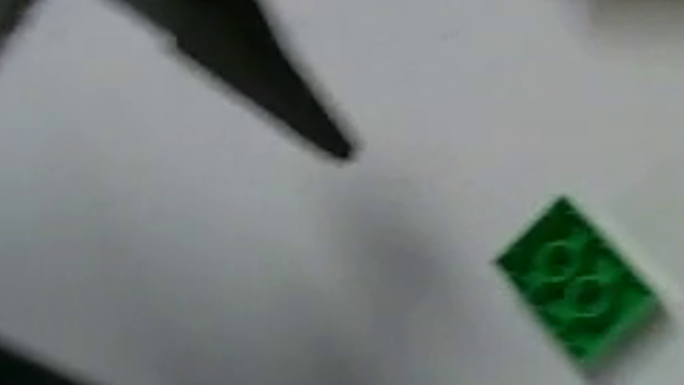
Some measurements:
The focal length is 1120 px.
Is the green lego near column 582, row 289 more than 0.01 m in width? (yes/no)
Yes.
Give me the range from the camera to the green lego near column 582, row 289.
0.340 m.
